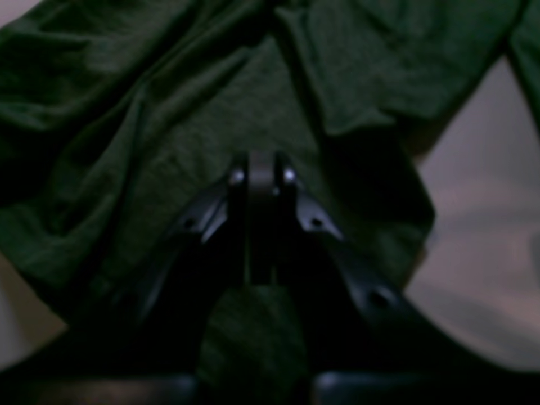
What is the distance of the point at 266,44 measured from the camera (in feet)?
0.645

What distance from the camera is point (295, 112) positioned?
174 millimetres

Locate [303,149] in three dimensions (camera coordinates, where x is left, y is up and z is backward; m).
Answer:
(-0.018, 0.028, -0.164)

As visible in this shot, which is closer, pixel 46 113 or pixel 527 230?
pixel 527 230

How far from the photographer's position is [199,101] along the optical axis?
18.5 cm

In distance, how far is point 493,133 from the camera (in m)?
0.158

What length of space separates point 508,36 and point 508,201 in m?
0.107

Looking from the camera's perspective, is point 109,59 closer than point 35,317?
No

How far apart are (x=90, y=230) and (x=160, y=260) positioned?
108mm

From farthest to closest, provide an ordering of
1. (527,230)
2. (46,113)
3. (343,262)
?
(46,113) → (527,230) → (343,262)

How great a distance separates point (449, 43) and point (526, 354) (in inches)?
6.42

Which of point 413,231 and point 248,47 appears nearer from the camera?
point 413,231

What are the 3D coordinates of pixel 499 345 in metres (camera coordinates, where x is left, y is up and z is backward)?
(-0.090, -0.057, -0.121)

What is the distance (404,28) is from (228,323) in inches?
7.71

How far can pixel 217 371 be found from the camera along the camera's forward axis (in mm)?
126

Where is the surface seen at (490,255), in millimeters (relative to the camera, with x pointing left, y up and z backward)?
(-96, -23, -135)

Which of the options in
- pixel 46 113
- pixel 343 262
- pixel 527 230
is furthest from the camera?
pixel 46 113

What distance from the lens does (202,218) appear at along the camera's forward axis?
84mm

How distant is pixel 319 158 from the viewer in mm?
161

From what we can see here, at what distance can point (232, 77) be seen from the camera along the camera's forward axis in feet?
0.628

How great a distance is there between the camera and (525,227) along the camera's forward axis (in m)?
0.138

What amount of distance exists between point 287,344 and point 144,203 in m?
0.100

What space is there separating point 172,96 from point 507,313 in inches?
7.96
